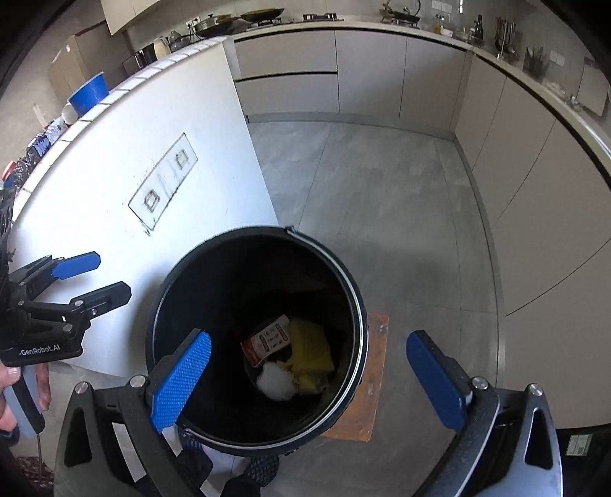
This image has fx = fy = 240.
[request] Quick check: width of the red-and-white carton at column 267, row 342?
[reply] Somewhere near 4.9 cm.
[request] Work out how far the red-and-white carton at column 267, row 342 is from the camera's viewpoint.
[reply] It's about 39.5 cm away.
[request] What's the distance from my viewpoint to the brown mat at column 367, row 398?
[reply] It's about 36.3 cm away.
